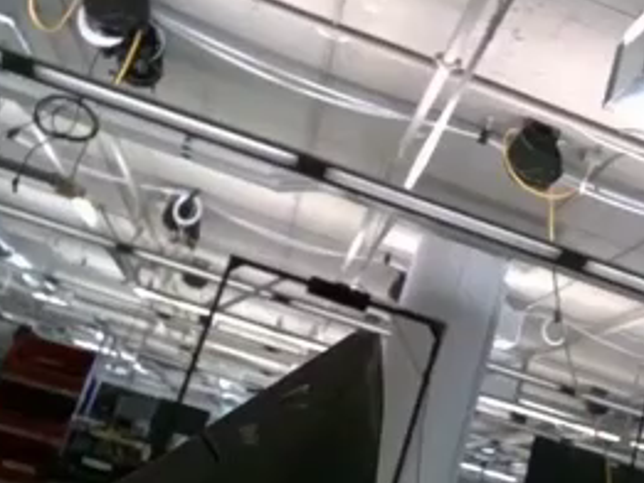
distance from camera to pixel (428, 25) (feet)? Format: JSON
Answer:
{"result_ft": 9.3}
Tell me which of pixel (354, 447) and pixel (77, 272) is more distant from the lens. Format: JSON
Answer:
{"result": "pixel (77, 272)"}
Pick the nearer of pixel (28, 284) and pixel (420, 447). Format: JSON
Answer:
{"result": "pixel (420, 447)"}
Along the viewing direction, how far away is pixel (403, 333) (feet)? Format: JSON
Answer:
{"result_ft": 11.0}
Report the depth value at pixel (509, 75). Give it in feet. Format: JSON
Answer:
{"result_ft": 9.9}
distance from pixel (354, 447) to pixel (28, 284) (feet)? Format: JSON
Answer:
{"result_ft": 18.9}
